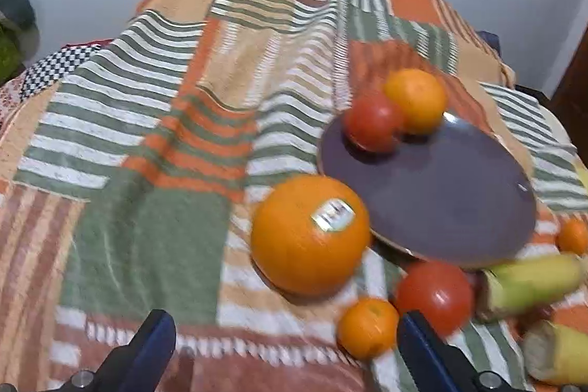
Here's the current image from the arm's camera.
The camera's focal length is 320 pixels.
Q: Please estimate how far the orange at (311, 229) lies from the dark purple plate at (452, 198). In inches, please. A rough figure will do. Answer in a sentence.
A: The straight-line distance between the orange at (311, 229) and the dark purple plate at (452, 198) is 6 in.
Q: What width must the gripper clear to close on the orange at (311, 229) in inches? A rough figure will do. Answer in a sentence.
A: From the image, the width of the orange at (311, 229) is estimated at 2 in.
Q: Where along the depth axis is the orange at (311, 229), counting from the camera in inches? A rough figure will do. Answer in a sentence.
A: Along the camera's viewing axis, the orange at (311, 229) is 6 in out.
